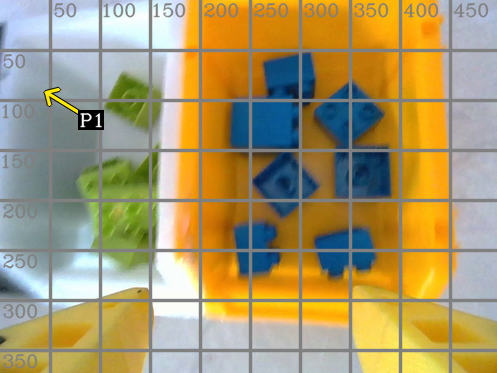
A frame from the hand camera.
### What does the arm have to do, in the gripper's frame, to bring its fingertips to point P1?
left: 13.6 centimeters, up: 4.0 centimeters and forward: 14.4 centimeters

